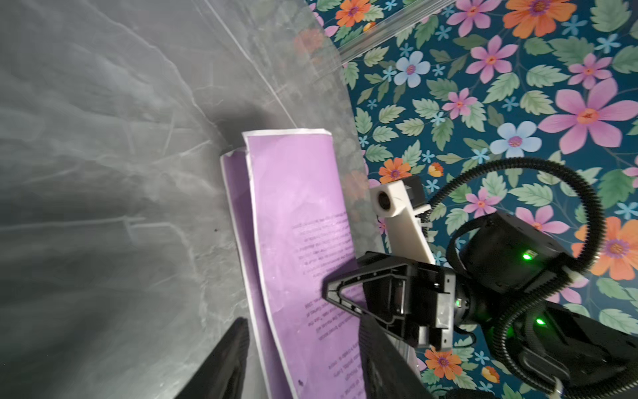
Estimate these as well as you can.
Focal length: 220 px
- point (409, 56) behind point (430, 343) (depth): 16.6 inches
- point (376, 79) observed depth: 25.4 inches
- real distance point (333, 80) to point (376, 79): 8.0 inches
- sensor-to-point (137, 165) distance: 4.8 inches
